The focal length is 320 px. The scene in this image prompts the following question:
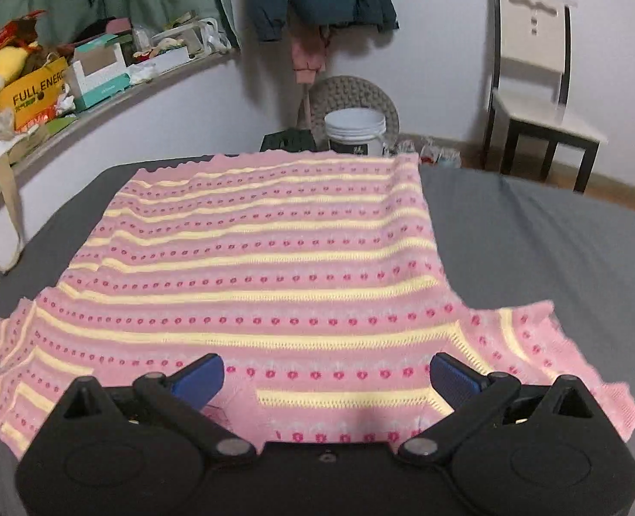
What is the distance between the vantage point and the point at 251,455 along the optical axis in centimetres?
5.1

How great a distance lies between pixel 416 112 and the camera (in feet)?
4.65

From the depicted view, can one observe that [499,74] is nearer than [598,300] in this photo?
No

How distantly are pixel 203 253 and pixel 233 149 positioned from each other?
99.6cm

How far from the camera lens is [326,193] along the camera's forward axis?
41.0 centimetres

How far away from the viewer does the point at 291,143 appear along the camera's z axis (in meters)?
1.17

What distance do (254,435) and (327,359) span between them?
82 millimetres

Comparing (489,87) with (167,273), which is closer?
(167,273)

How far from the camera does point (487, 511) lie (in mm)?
33

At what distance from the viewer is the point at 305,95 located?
51.52 inches

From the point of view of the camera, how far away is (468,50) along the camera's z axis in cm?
110.5

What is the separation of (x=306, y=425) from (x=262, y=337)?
8.8 centimetres

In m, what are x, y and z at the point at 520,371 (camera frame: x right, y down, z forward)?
(0.155, 0.084, 0.198)

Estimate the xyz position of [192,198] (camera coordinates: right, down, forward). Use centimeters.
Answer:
(-18.5, -9.0, 44.7)

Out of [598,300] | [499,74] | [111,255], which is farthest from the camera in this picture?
[499,74]

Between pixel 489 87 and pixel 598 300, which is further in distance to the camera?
pixel 489 87

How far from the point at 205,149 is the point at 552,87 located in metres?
1.51

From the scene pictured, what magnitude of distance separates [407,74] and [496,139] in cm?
51.2

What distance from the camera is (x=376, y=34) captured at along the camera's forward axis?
119.3cm

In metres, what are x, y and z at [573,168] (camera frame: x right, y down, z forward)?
(1.351, -0.506, 1.253)

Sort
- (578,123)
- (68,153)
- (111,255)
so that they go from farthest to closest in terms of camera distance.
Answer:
(578,123) → (68,153) → (111,255)

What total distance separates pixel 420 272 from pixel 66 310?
0.41 metres

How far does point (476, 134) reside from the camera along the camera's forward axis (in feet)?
4.51
